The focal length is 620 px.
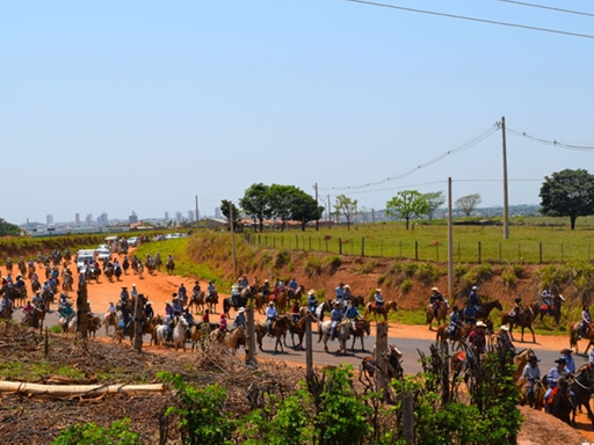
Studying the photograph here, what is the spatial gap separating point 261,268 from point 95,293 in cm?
1169

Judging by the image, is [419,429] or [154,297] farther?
[154,297]

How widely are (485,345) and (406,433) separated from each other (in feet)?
30.0

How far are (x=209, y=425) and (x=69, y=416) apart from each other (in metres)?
4.06

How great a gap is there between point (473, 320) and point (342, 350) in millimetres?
4808

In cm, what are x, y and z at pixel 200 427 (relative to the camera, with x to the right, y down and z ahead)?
(-135, 286, 857)

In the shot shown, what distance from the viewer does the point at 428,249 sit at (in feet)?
138

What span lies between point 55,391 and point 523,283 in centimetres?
2378

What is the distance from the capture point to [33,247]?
7382cm

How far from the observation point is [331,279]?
37.6 metres

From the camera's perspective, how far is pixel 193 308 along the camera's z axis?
35.4 m

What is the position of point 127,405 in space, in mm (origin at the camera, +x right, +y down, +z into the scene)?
(-3254, 3499, 11729)

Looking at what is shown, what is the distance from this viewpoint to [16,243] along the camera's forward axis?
72.0 m

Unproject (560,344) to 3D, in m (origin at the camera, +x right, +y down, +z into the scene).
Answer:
(10.06, 4.67, 23.63)

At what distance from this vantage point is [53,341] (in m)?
18.7

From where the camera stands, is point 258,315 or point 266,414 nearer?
point 266,414

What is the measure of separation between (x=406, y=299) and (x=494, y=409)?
21.7 m

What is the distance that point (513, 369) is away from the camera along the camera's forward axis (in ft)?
38.7

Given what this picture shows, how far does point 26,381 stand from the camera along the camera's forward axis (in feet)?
43.4

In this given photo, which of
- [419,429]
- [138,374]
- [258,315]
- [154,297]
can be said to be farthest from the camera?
[154,297]

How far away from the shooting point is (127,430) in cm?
823

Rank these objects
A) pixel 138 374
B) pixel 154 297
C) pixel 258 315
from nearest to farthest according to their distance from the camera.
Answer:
pixel 138 374 → pixel 258 315 → pixel 154 297
